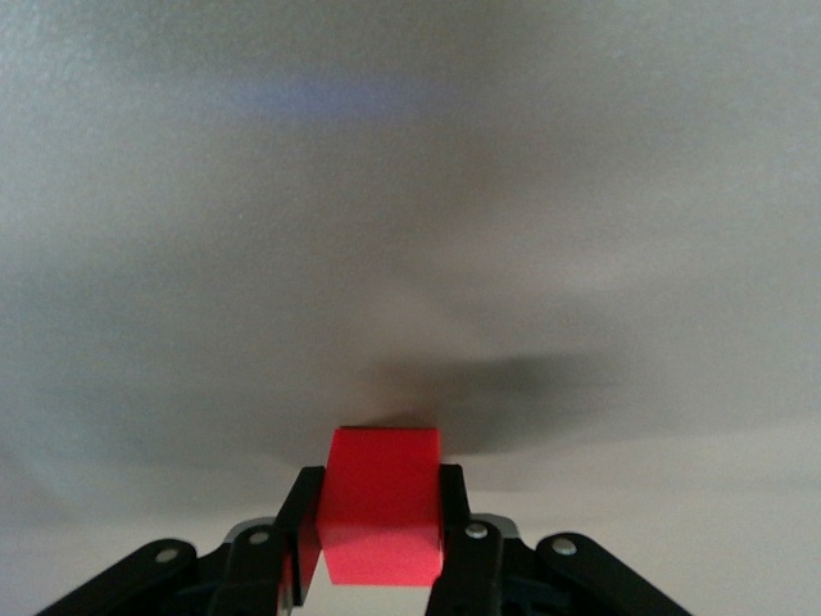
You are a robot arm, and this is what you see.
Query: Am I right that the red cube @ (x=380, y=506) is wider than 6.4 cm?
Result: no
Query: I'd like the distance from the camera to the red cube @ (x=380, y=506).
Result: 13.8 cm
